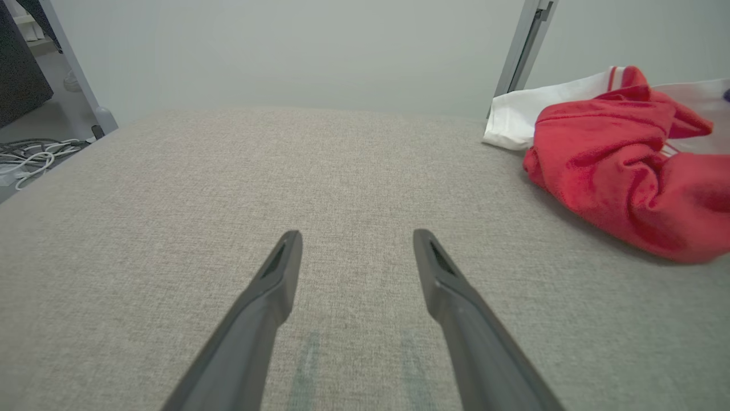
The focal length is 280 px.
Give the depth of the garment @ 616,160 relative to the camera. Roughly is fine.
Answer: 182 millimeters
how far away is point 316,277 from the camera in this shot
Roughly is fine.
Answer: 168 millimeters
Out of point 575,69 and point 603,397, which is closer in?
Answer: point 603,397
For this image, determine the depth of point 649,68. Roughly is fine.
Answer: 587 millimeters
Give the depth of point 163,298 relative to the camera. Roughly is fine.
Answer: 155 millimeters
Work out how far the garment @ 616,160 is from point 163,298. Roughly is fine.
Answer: 297 millimeters
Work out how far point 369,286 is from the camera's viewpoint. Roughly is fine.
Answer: 165 millimeters
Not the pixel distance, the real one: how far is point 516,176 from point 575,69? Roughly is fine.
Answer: 566 millimeters
